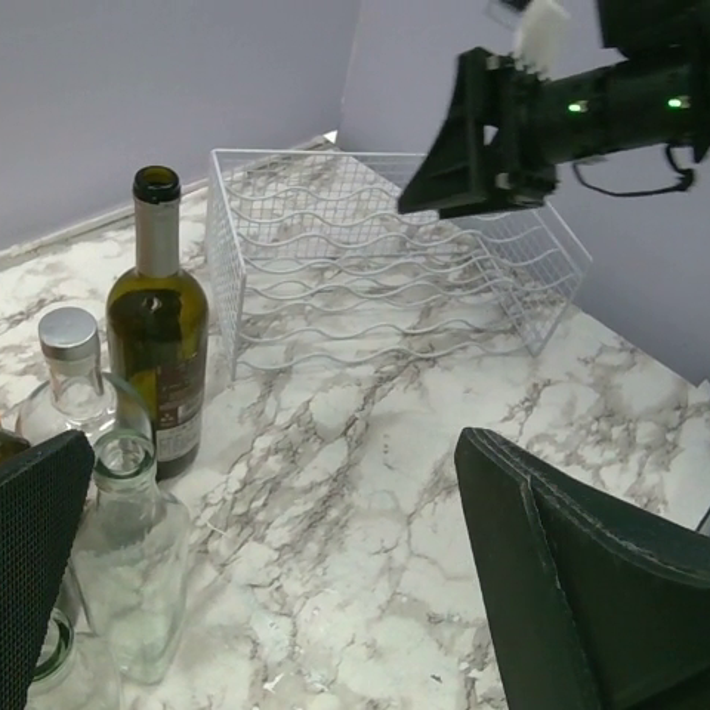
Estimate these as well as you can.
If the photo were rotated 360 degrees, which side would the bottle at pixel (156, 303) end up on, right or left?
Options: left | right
left
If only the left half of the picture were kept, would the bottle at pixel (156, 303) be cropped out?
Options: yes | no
no
